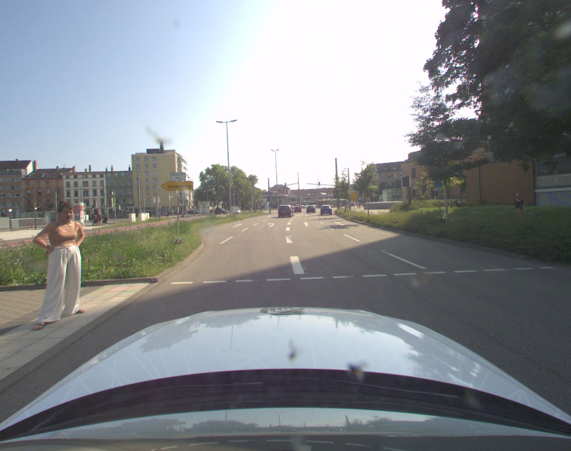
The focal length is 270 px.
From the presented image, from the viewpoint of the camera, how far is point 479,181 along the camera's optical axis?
29.7 meters

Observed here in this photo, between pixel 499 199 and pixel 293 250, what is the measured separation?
28.6 m

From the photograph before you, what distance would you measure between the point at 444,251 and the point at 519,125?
31.0 ft

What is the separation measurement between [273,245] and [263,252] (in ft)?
5.63

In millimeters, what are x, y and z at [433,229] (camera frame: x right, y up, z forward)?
(6283, -147, 11763)

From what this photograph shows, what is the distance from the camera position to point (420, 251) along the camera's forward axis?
9021 mm

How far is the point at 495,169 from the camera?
27999mm

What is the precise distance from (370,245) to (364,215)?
14.7 m

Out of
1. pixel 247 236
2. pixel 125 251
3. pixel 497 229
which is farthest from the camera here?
pixel 247 236

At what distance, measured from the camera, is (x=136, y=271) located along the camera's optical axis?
19.5 feet

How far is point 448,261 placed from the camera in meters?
7.30

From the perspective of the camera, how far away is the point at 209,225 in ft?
68.6

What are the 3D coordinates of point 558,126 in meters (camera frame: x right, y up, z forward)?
(14.36, 5.21, 14.33)

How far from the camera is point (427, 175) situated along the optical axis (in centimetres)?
1162

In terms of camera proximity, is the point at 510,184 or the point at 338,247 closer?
the point at 338,247

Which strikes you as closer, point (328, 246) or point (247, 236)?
point (328, 246)

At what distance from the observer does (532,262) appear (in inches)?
273

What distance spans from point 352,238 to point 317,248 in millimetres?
3433

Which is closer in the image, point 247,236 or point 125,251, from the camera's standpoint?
point 125,251

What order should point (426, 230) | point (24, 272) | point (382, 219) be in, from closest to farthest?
point (24, 272) < point (426, 230) < point (382, 219)

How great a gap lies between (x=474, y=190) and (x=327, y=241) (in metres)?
26.9

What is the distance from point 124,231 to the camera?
1119 centimetres

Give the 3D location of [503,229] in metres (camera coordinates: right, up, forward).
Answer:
(6.53, -0.09, 8.36)
